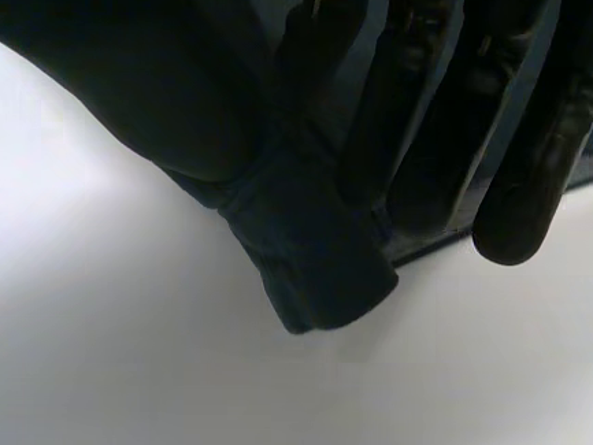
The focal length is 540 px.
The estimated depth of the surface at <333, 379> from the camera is 11.8in.
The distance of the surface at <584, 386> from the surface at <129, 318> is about 10.5in.
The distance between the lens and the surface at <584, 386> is 12.1in.
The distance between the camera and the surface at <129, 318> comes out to 11.7in.
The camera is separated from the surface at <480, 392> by 11.9in.
